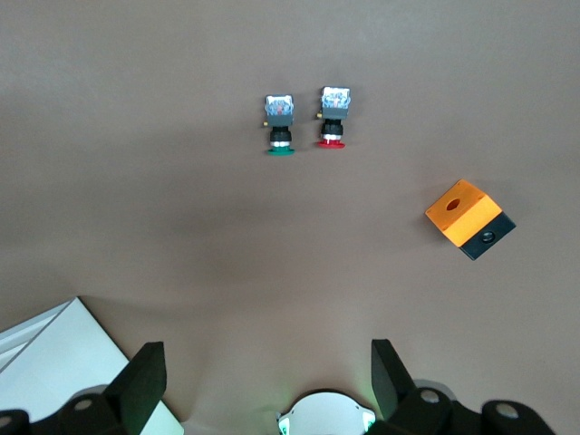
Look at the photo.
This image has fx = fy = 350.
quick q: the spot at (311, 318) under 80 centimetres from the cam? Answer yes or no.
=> yes
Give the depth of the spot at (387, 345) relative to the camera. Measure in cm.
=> about 14.1 centimetres
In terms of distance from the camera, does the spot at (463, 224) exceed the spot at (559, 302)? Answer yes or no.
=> no
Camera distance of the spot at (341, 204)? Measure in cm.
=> about 52.3 centimetres
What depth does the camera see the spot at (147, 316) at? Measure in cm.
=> about 61.1 centimetres
